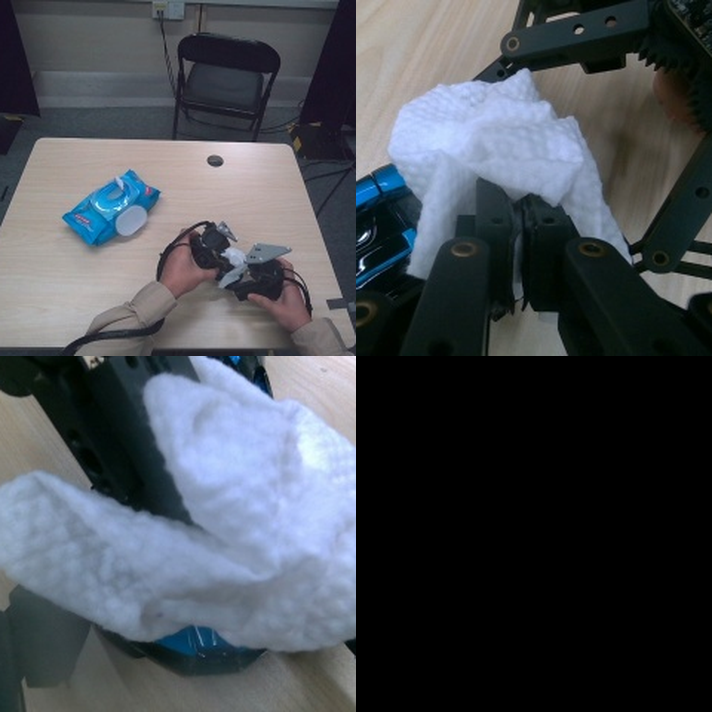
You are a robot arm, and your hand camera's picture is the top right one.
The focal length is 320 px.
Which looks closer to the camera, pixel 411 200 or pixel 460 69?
pixel 411 200

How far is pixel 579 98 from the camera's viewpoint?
0.181 metres

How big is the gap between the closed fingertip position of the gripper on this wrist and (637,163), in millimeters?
92

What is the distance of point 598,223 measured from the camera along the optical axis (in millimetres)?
95

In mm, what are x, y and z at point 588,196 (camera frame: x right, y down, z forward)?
(14, 5, 92)

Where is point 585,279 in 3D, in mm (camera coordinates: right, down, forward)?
(9, 18, 60)

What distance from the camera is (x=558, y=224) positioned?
0.072m

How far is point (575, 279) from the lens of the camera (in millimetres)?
63

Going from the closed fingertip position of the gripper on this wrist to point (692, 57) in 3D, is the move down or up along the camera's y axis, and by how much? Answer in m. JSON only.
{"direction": "up", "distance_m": 0.045}

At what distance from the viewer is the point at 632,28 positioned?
0.108 m

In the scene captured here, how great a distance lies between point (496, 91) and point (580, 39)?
0.035 meters

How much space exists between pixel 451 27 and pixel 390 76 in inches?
1.82

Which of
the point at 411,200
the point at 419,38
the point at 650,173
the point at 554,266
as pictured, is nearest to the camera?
the point at 554,266

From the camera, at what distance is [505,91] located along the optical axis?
3.97 inches

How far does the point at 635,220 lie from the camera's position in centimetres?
16.6

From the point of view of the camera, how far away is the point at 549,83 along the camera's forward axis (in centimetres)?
17.8

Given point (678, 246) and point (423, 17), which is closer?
point (678, 246)

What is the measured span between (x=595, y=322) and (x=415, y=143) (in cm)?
6.5

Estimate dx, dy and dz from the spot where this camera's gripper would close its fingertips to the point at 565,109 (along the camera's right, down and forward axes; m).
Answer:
(0.026, -0.044, 0.062)

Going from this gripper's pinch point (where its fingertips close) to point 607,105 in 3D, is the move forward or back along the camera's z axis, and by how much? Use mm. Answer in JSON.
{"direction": "forward", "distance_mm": 72}

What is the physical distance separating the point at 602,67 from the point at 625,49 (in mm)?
20

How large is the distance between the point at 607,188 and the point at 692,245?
0.196 feet

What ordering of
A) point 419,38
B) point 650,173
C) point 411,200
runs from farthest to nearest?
1. point 650,173
2. point 419,38
3. point 411,200

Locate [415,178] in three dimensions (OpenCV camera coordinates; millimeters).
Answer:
(-33, 0, 87)

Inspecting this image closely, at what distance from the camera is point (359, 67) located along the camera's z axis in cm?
14.2

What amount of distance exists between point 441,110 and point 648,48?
0.070 meters
